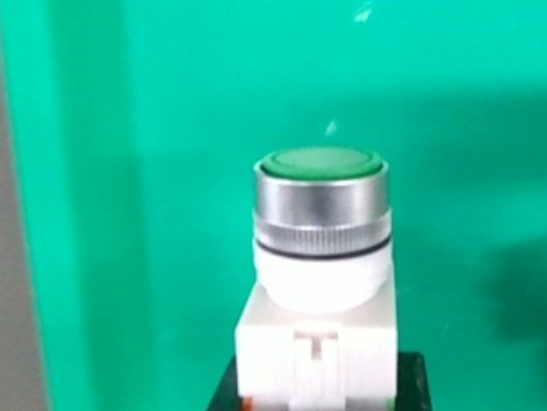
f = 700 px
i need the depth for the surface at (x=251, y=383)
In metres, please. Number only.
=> 0.139
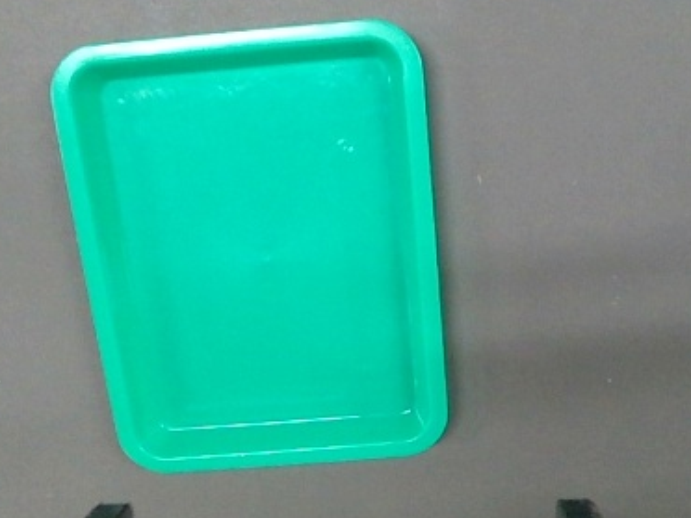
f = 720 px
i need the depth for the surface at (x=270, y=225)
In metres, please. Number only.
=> 0.560
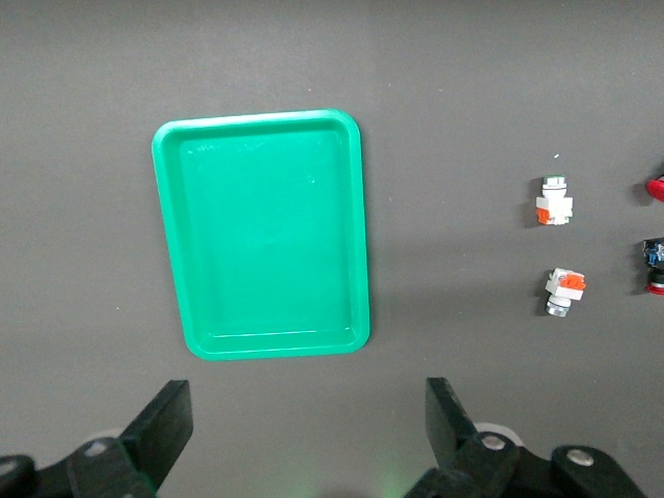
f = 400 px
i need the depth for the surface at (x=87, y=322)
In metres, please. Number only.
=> 0.594
